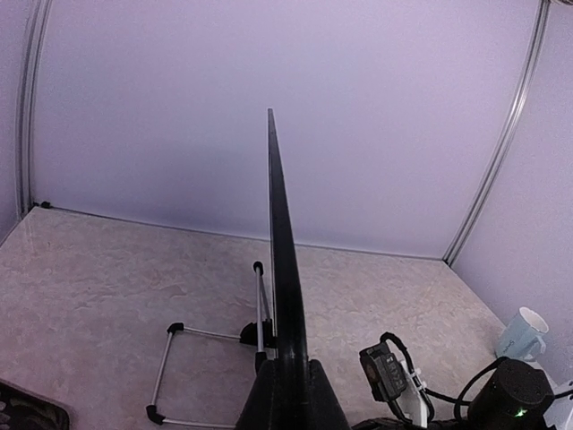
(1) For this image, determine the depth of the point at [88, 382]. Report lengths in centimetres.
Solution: 27.6 centimetres, roughly.
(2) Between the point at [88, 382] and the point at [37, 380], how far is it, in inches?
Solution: Estimated: 2.6 inches.
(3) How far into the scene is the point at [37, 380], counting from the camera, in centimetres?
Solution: 24.5 centimetres or so.
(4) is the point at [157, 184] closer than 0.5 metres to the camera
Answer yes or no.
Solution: No
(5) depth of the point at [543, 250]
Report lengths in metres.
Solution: Roughly 0.646 metres from the viewpoint.
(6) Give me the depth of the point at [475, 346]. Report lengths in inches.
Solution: Close to 21.6 inches.
